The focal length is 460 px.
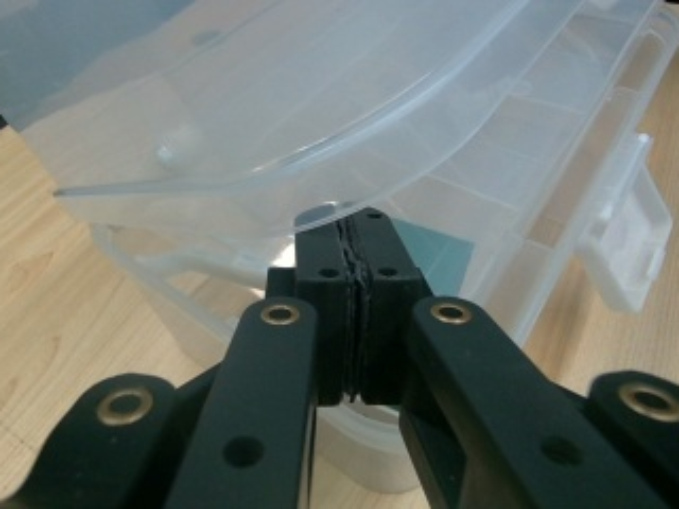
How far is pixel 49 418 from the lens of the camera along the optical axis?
0.244 m

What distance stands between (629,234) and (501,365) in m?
0.209

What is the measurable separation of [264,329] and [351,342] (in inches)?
0.92

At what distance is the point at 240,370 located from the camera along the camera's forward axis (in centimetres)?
6.4

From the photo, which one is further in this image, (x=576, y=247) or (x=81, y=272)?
(x=81, y=272)

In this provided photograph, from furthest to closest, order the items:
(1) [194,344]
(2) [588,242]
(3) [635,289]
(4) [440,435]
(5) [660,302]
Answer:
(5) [660,302] > (1) [194,344] > (3) [635,289] > (2) [588,242] > (4) [440,435]

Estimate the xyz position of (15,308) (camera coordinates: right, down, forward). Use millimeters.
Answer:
(-216, 36, 290)

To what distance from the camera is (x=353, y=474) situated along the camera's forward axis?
221 mm

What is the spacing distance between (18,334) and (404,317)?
291mm

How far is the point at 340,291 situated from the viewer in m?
0.086

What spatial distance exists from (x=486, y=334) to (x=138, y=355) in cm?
24.6

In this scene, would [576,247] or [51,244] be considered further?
[51,244]

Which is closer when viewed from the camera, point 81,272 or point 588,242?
point 588,242

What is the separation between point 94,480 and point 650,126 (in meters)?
0.452

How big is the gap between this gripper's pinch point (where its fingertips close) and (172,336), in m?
0.196

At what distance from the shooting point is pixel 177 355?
0.267 meters

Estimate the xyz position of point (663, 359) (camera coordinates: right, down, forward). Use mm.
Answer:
(174, 57, 260)

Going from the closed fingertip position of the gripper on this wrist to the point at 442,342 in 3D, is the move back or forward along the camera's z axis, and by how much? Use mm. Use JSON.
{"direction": "back", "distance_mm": 37}

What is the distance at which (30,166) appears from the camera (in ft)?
1.270

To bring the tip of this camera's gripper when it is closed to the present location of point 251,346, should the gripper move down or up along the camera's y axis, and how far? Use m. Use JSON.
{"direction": "down", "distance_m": 0.019}

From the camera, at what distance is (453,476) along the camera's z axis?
0.069 m

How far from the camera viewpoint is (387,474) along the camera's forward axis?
0.686 feet

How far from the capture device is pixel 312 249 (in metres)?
0.098

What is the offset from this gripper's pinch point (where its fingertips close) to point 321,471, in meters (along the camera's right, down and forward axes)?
(-0.006, 0.111, 0.118)

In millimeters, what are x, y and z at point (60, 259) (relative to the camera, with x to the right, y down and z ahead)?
(-201, 4, 316)

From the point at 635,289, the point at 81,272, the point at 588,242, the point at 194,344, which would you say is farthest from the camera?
the point at 81,272
